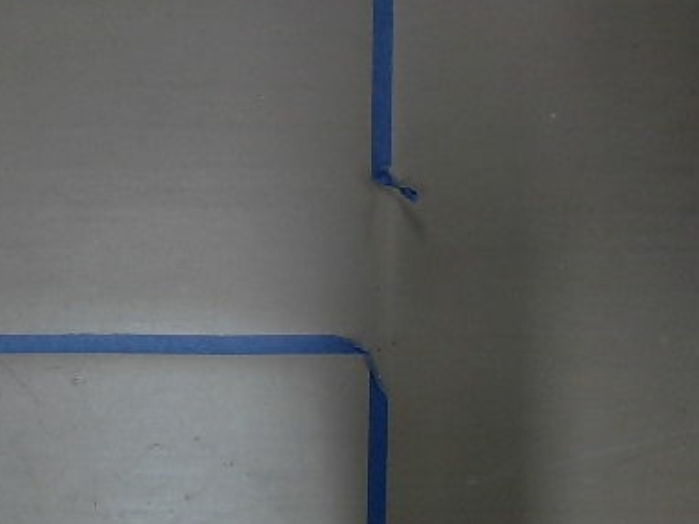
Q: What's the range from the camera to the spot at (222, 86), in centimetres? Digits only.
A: 42.9
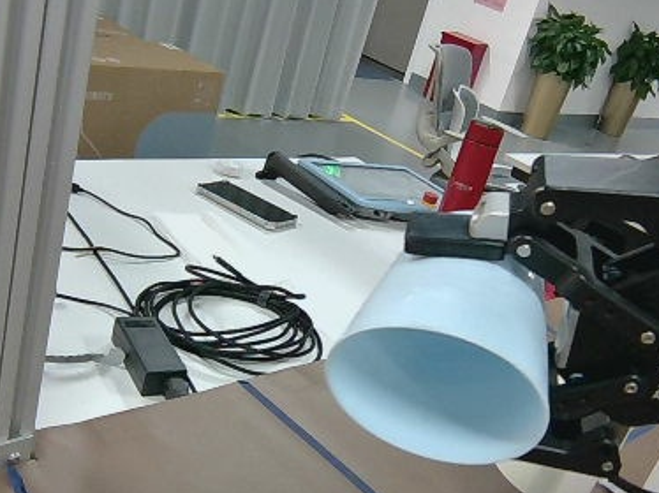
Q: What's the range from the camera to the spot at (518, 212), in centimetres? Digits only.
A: 31.4
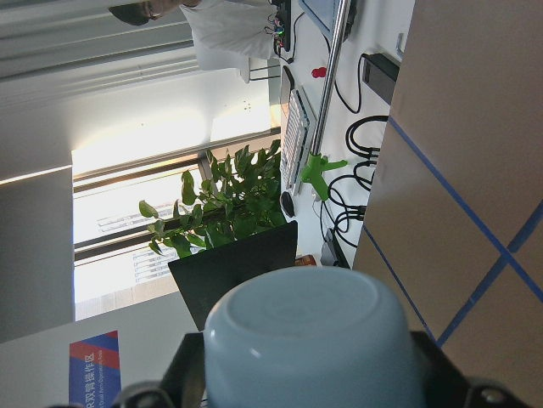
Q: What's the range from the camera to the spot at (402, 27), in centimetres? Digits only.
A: 58.1
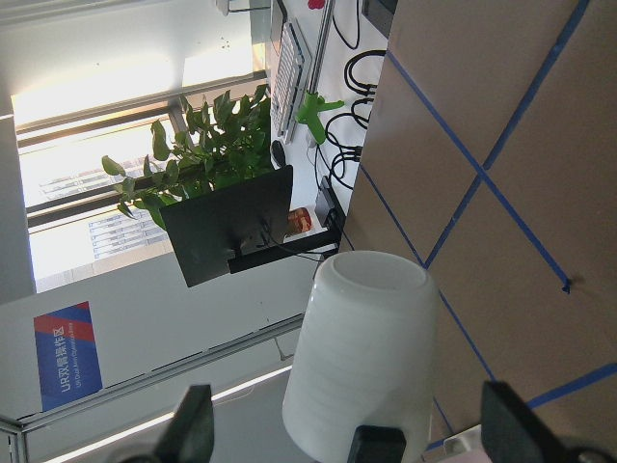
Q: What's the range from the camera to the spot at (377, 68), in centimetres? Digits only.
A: 77.0
